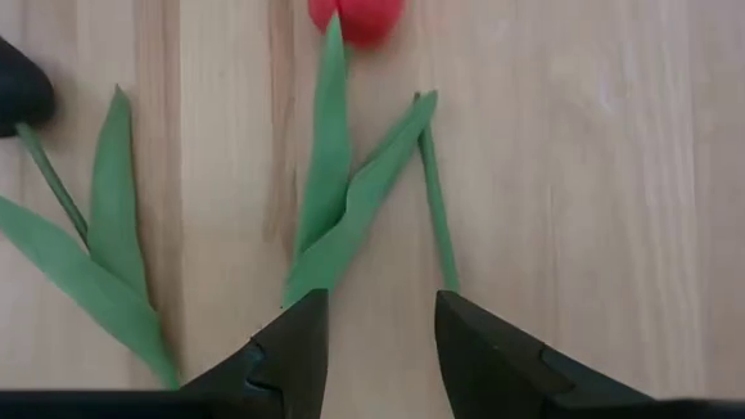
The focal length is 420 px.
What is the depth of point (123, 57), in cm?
17.2
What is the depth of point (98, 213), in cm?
16.1
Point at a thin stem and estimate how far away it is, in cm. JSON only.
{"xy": [425, 139], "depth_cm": 15.2}
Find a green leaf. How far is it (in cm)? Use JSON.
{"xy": [117, 307], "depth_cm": 15.6}
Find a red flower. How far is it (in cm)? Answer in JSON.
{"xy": [368, 17], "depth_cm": 13.6}
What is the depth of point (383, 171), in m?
0.15
